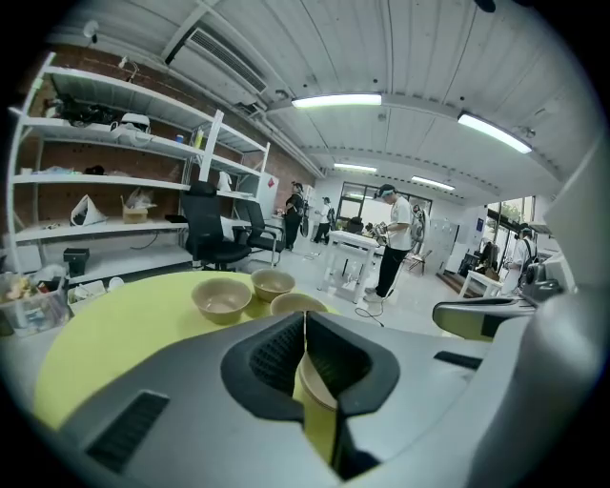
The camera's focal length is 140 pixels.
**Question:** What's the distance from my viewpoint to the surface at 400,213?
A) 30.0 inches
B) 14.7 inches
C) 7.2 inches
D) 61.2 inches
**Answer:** D) 61.2 inches

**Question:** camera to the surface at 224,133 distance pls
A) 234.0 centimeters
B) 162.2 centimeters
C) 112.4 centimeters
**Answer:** B) 162.2 centimeters

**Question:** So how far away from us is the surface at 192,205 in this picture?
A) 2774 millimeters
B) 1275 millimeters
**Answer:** B) 1275 millimeters

